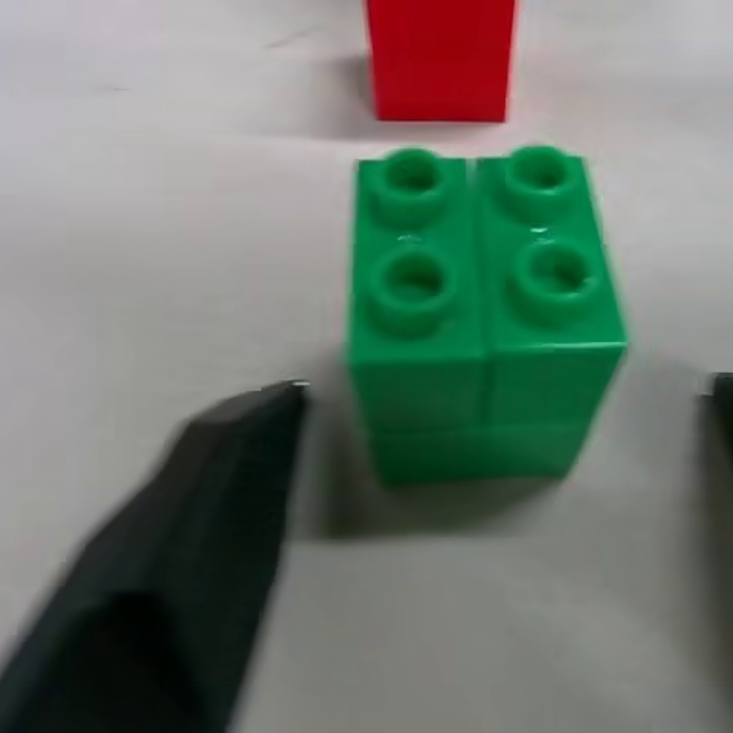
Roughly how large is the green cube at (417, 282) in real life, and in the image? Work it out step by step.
Actual span: about 3.7 cm
Opposite edges: (417, 150), (417, 429)
Span in the image = 429 - 150 = 279 px
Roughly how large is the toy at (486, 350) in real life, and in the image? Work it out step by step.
Actual span: about 4.6 cm
Opposite edges: (482, 159), (490, 476)
Span in the image = sqrt((490 - 482)^2 + (476 - 159)^2) = 317 px
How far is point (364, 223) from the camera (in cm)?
7.8
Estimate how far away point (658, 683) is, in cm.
7.7
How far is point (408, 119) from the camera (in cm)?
13.6
